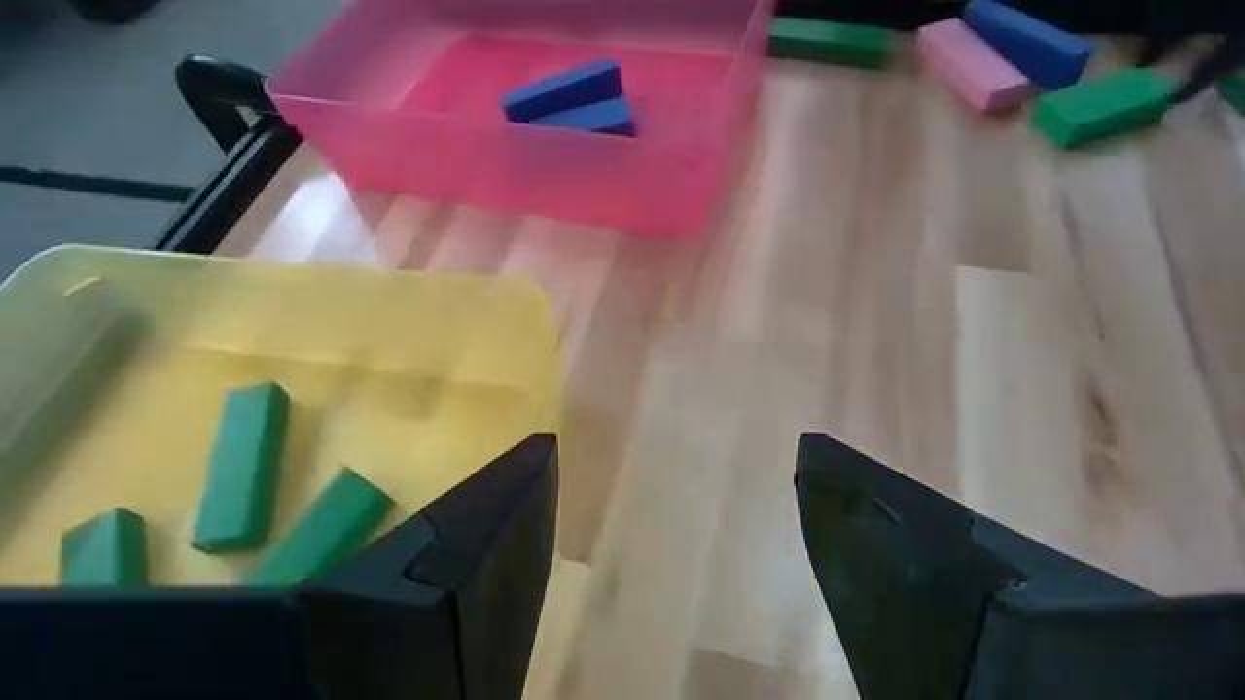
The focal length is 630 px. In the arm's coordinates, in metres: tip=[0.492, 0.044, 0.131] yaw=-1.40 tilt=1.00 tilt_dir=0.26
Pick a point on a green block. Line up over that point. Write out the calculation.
Green block: at (244, 465)
Going straight down, the gripper lands at: (715, 648)
Error right in the picture ≈ -0.190 m
Error up in the picture ≈ 0.072 m
Picture right, in the arm's axes = (cos(yaw), sin(yaw)) = (cos(-1.40), sin(-1.40)) = (0.170, -0.985)
Picture up, in the arm's axes = (-sin(yaw), cos(yaw)) = (0.985, 0.170)
Move = error right * picture right + error up * picture up = -0.190 * (0.170, -0.985) + 0.072 * (0.985, 0.170) = (0.039, 0.199) m
New position = tip + move = (0.492, 0.044) + (0.039, 0.199) = (0.531, 0.243) m
Length of the move = sqrt(0.039^2 + 0.199^2) = 0.203 m
Lined up before moving (within 0.02 m)? 0.203 >= 0.02, so no
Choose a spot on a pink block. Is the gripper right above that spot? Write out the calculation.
Pink block: at (987, 80)
Going straight down, the gripper lands at: (715, 648)
Error right in the picture ≈ 0.176 m
Error up in the picture ≈ 0.279 m
Picture right, in the arm's axes = (cos(yaw), sin(yaw)) = (cos(-1.40), sin(-1.40)) = (0.170, -0.985)
Picture up, in the arm's axes = (-sin(yaw), cos(yaw)) = (0.985, 0.170)
Move = error right * picture right + error up * picture up = 0.176 * (0.170, -0.985) + 0.279 * (0.985, 0.170) = (0.305, -0.126) m
New position = tip + move = (0.492, 0.044) + (0.305, -0.126) = (0.797, -0.082) m
Length of the move = sqrt(0.305^2 + (-0.126)^2) = 0.330 m
Lined up (within 0.02 m)? 0.330 >= 0.02, so no
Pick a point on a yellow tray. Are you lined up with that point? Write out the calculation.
Yellow tray: at (409, 356)
Going straight down, the gripper lands at: (715, 648)
Error right in the picture ≈ -0.133 m
Error up in the picture ≈ 0.129 m
Picture right, in the arm's axes = (cos(yaw), sin(yaw)) = (cos(-1.40), sin(-1.40)) = (0.170, -0.985)
Picture up, in the arm's axes = (-sin(yaw), cos(yaw)) = (0.985, 0.170)
Move = error right * picture right + error up * picture up = -0.133 * (0.170, -0.985) + 0.129 * (0.985, 0.170) = (0.104, 0.153) m
New position = tip + move = (0.492, 0.044) + (0.104, 0.153) = (0.596, 0.197) m
Length of the move = sqrt(0.104^2 + 0.153^2) = 0.185 m
Lined up (within 0.02 m)? 0.185 >= 0.02, so no
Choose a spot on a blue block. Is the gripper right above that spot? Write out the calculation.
Blue block: at (590, 84)
Going straight down, the gripper lands at: (715, 648)
Error right in the picture ≈ -0.046 m
Error up in the picture ≈ 0.309 m
Picture right, in the arm's axes = (cos(yaw), sin(yaw)) = (cos(-1.40), sin(-1.40)) = (0.170, -0.985)
Picture up, in the arm's axes = (-sin(yaw), cos(yaw)) = (0.985, 0.170)
Move = error right * picture right + error up * picture up = -0.046 * (0.170, -0.985) + 0.309 * (0.985, 0.170) = (0.297, 0.098) m
New position = tip + move = (0.492, 0.044) + (0.297, 0.098) = (0.789, 0.142) m
Length of the move = sqrt(0.297^2 + 0.098^2) = 0.313 m
Lined up (within 0.02 m)? 0.313 >= 0.02, so no
